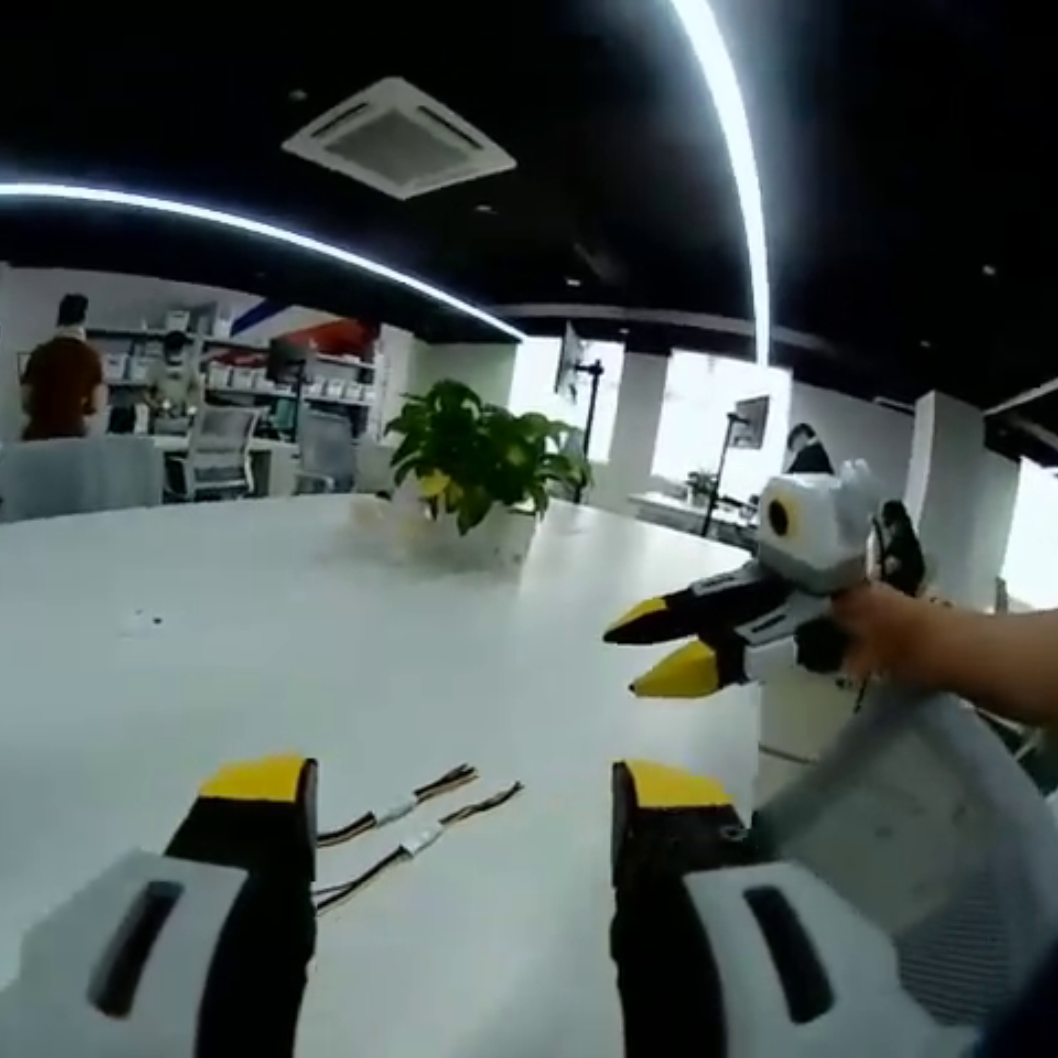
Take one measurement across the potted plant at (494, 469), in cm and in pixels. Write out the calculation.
Physical size ≈ 33.9 cm
Opposite edges: (409, 394), (543, 512)
Apparent size = √((543 − 409)² + (512 − 394)²) = 179 px
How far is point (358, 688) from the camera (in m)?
0.413
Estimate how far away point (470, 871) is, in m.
0.230
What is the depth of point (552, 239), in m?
3.444
